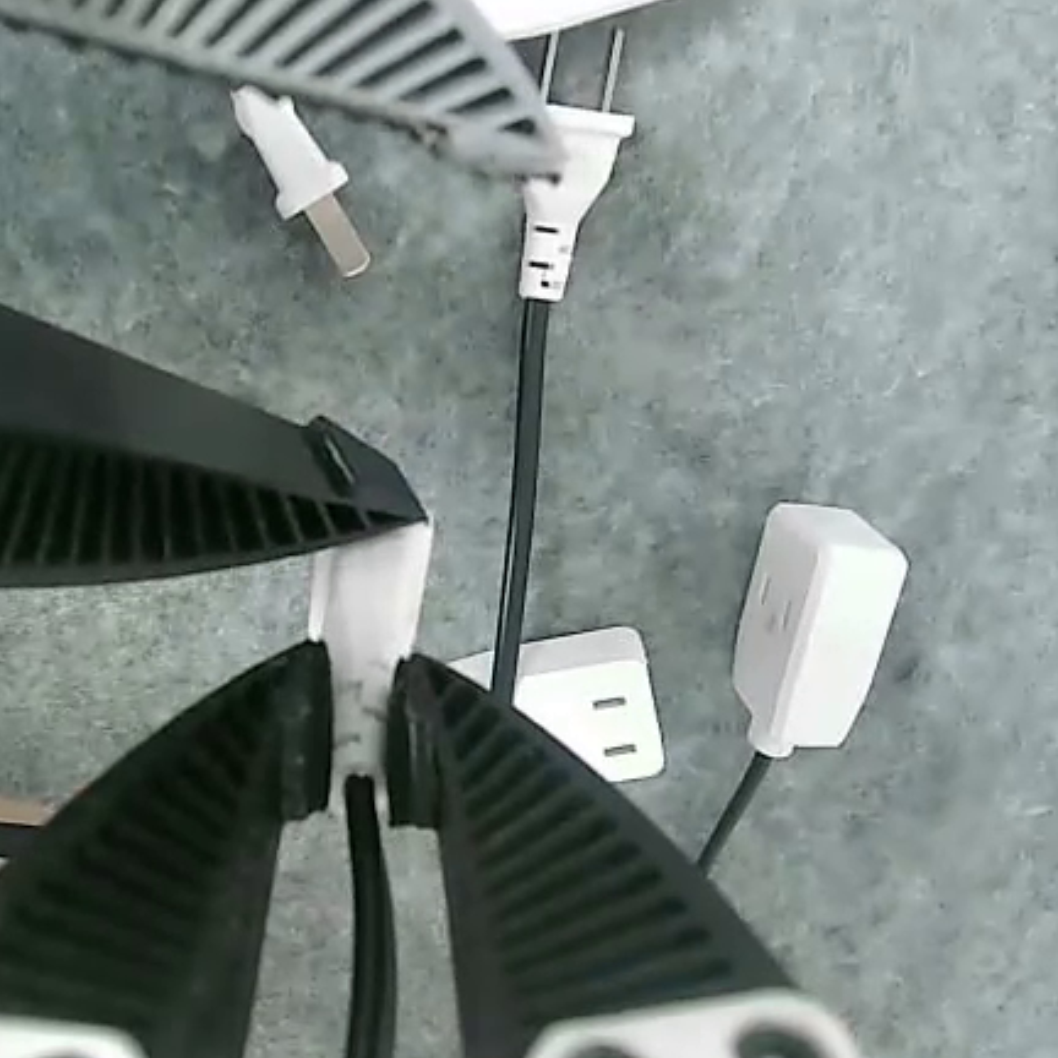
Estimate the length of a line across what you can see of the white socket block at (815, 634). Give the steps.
True size ≈ 3.2 cm
Opposite edges: (740, 616), (880, 651)
Size in pixels = sqrt((880 - 740)^2 + (651 - 616)^2) = 144 px
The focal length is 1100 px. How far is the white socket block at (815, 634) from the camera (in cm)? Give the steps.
Distance = focal length * true size / size in pixels = 1100 * 3.2 / 144 = 24.4 cm
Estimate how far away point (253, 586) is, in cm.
24.5
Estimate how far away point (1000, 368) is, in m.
0.250
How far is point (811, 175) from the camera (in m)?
0.232
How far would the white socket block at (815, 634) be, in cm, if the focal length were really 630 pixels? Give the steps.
Distance = focal length * true size / size in pixels = 630 * 3.2 / 144 = 14.0 cm
